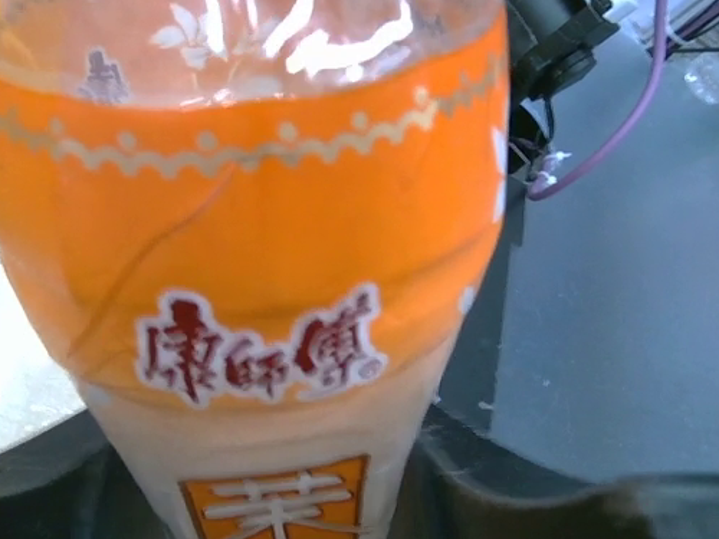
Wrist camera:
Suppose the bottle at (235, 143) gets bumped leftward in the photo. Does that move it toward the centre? No.
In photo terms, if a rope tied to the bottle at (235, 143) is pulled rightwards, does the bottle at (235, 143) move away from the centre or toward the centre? Toward the centre.
